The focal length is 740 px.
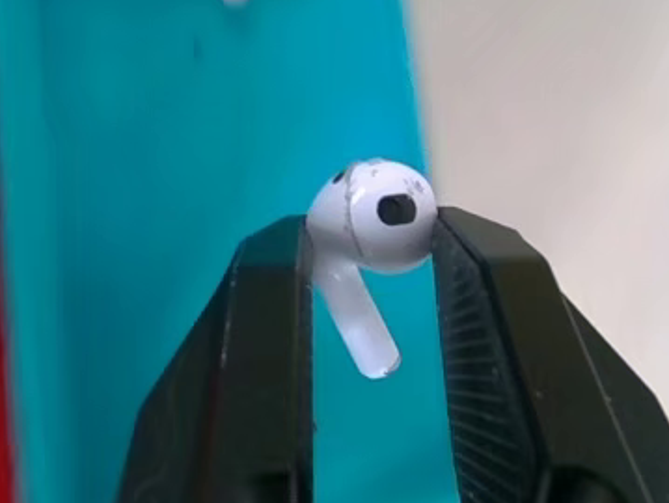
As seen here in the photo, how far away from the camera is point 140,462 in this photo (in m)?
0.063

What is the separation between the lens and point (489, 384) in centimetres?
7.1

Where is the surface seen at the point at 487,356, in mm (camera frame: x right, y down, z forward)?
(15, 10, 72)

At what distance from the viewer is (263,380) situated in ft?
0.215

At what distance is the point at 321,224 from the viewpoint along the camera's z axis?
9.9 centimetres

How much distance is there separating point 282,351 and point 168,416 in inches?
0.45

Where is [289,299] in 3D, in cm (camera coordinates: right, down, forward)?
(-0.4, 0.5, 7.4)

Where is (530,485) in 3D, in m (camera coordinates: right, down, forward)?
(0.016, 0.019, 0.062)

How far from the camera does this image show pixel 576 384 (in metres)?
0.066

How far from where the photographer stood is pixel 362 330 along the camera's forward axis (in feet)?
0.348

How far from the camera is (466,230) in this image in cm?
8.8

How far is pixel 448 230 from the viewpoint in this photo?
0.090 m

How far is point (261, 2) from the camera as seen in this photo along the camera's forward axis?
154 millimetres
